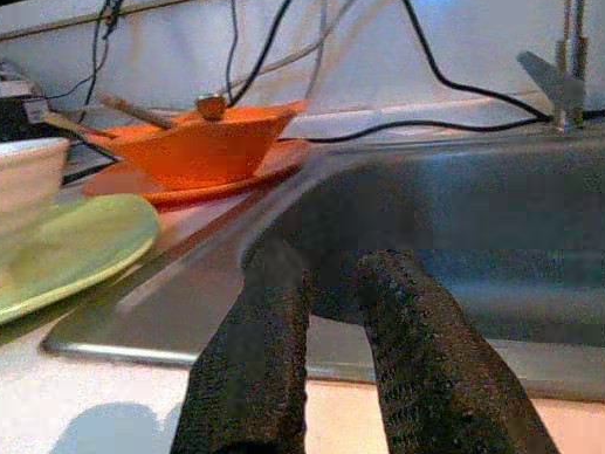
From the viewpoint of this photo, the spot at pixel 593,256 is 17.9 inches away.
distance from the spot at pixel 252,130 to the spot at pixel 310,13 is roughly 9.3 inches
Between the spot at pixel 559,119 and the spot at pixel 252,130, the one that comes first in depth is the spot at pixel 252,130.
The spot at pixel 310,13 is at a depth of 21.0 inches.
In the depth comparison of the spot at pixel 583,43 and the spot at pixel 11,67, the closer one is the spot at pixel 583,43.
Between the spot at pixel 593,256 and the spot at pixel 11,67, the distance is 32.7 inches.
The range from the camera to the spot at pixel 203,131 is 13.9 inches.
